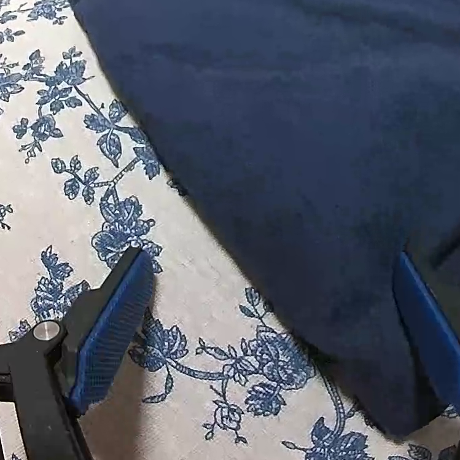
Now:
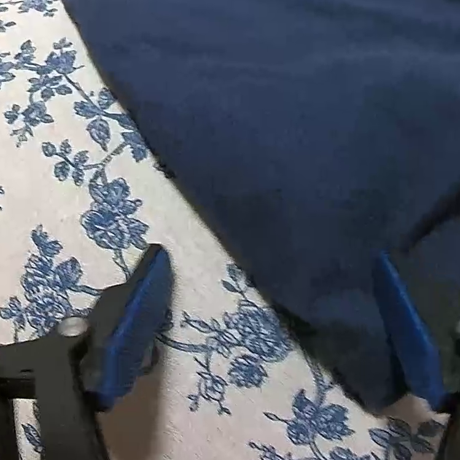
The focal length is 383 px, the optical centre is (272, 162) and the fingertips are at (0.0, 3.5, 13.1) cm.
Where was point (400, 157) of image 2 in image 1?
[426, 172]
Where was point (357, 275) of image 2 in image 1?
[379, 295]
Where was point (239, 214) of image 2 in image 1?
[256, 234]
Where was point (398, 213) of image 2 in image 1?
[422, 227]
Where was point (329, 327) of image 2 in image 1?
[350, 352]
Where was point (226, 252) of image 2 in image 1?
[244, 275]
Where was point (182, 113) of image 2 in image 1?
[196, 126]
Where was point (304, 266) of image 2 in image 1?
[324, 288]
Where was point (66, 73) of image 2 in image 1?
[76, 84]
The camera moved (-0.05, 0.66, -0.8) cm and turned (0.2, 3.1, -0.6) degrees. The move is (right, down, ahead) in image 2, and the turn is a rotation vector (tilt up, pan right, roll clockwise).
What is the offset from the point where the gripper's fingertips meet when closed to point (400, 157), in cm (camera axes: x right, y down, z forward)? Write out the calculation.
Same point in image 1: (426, 172)
Lens distortion: small
Without the rotation = (426, 172) rotated by (-0.2, -3.1, 0.6) degrees = (402, 175)
Disparity in y = 175 − 157 = 18 px
Pixels from centre = 175 − 162 = 13 px
Depth = (focal length × move down − pixels from centre × move ahead) ÷ disparity = (383 × 0.66 − 13 × (-0.8)) ÷ 18 = (252.78 − (-10.4)) ÷ 18 = 263.18 ÷ 18 = 14.6 cm
Right of the camera = (x − centre x) × depth ÷ focal length = (400 − 272) × 14.6 ÷ 383 = 4.9 cm
Down from the camera = (y − centre y) × depth ÷ focal length = (157 − 162) × 14.6 ÷ 383 = -0.2 cm
Offset = (right, down, depth) − fingertips = (4.9, -0.2, 14.6) − (0.0, 3.5, 13.1) = (4.9, -3.7, 1.5) cm
Between the fingers? no
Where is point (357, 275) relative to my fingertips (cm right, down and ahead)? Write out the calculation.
Same point in image 1: (379, 295)
Lens distortion: too large to triangulate
Depth by eye ≈ 12.2 cm
Right of the camera ≈ 2.8 cm
Down from the camera ≈ 3.8 cm
Offset = (right, down, depth) − fingertips = (2.8, 3.8, 12.2) − (0.0, 3.5, 13.1) = (2.8, 0.3, -0.9) cm
Between the fingers? maybe
